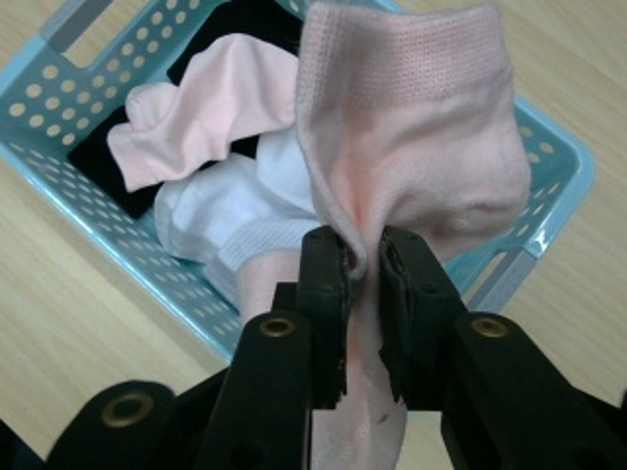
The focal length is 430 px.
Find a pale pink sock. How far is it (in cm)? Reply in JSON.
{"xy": [230, 102], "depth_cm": 28.9}
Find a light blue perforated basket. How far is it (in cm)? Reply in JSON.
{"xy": [48, 100], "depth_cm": 26.9}
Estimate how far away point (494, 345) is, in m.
0.065
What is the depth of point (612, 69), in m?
0.317
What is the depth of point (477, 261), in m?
0.263
